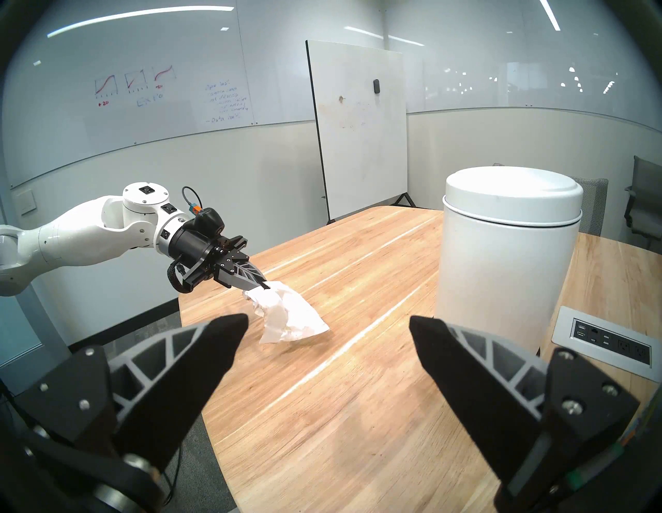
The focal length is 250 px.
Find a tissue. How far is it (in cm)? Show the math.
Pixel: (290, 315)
Edge pixels: (275, 280), (296, 340)
Size in pixels = sqrt((296 - 275)^2 + (340 - 280)^2) = 64 px
True size ≈ 10.4 cm
Distance = focal length * true size / size in pixels = 250 * 10.4 / 64 = 40.6 cm
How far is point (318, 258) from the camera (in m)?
0.75
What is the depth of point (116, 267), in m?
1.57
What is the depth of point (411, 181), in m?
3.00
